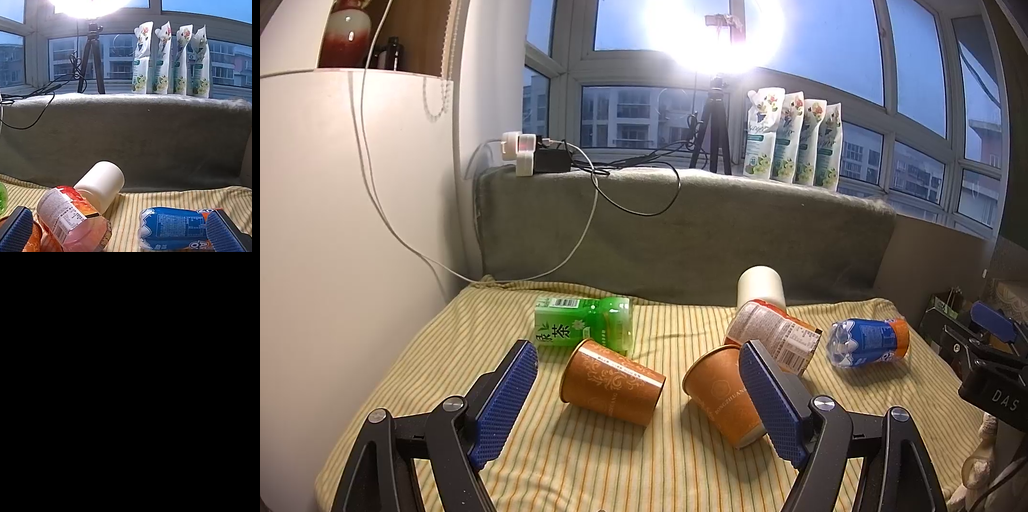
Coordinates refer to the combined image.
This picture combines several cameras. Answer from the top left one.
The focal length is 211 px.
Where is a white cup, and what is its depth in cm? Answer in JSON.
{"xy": [101, 183], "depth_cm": 36.5}
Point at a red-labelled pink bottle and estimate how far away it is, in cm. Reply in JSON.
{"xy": [74, 227], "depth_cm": 24.0}
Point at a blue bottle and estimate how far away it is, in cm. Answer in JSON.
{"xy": [176, 233], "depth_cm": 25.8}
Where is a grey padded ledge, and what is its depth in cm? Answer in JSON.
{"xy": [102, 136], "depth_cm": 47.1}
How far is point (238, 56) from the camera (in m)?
1.077
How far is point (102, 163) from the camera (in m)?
0.416
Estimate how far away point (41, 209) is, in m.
0.287
